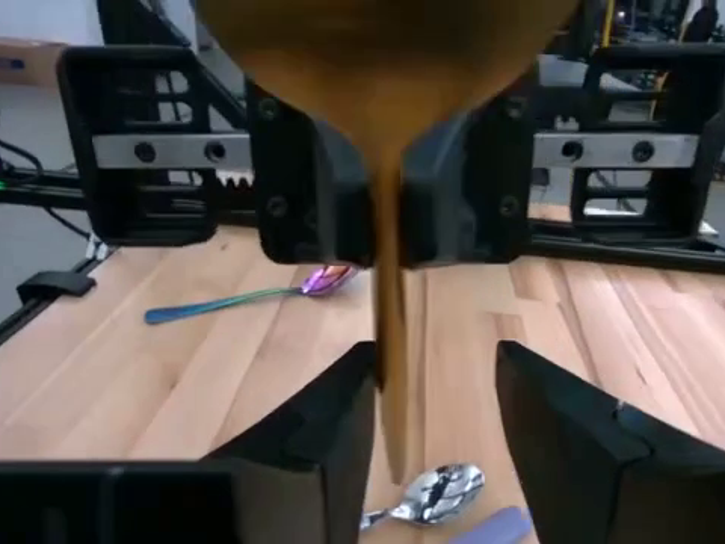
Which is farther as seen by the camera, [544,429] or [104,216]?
[104,216]

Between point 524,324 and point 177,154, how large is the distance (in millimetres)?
384

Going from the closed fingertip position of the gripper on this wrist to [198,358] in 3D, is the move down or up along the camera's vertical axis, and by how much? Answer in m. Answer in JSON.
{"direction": "down", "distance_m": 0.051}

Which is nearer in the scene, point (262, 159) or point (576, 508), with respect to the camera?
point (576, 508)

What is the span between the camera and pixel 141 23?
0.515 meters

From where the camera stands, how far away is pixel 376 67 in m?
0.069

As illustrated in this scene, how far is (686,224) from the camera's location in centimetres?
14.2

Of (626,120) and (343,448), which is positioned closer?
(343,448)

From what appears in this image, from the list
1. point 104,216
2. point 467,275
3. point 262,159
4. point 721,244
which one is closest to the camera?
point 262,159

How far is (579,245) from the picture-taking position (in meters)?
0.582

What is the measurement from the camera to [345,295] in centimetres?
49.3

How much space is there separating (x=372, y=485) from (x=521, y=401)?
0.795 ft

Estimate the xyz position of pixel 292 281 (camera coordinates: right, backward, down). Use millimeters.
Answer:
(-71, -511, 10)

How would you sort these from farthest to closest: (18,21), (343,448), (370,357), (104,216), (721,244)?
1. (18,21)
2. (721,244)
3. (104,216)
4. (370,357)
5. (343,448)

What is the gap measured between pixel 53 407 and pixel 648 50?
39.9cm

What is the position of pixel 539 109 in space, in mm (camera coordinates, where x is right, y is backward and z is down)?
(55, -146, -50)

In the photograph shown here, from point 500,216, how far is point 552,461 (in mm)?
76

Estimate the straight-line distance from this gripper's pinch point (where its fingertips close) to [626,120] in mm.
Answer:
99

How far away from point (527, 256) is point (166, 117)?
0.505 meters

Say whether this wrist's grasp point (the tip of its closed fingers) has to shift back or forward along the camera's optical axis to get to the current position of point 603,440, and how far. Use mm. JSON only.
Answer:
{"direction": "back", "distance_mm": 46}

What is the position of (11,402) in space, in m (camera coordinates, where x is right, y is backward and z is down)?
(-0.243, -0.354, 0.091)

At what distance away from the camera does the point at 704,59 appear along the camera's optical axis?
12.9 centimetres

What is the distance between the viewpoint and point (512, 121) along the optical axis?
12.7 cm

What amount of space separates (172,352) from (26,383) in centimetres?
10.0

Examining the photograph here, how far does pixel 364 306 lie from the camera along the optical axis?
478 mm

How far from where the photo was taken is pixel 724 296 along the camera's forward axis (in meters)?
0.523

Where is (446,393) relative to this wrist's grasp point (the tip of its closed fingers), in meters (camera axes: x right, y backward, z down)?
(0.047, -0.268, 0.075)
